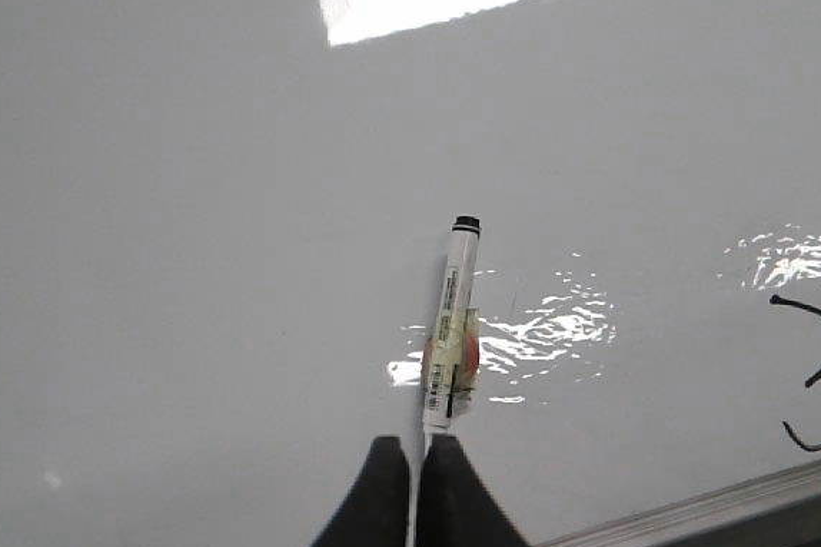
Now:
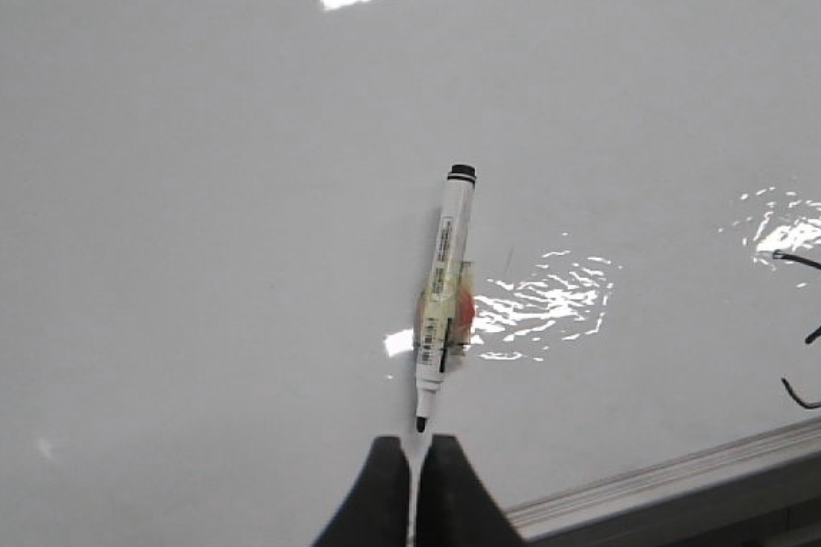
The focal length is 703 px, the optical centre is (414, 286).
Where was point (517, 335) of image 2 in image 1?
[521, 379]
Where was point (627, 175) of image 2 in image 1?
[626, 222]
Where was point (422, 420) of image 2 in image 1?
hidden
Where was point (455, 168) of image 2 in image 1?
[460, 219]
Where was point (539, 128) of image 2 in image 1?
[541, 178]
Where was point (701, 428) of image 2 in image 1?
[704, 471]
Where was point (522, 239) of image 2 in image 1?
[526, 286]
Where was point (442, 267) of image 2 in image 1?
[448, 314]
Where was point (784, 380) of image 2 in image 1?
[785, 423]
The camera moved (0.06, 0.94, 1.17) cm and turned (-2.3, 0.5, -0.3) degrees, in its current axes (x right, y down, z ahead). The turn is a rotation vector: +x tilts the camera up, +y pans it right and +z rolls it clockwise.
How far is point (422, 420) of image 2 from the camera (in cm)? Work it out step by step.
Same point in image 1: hidden, so can't triangulate
Depth by eye ≈ 35.6 cm
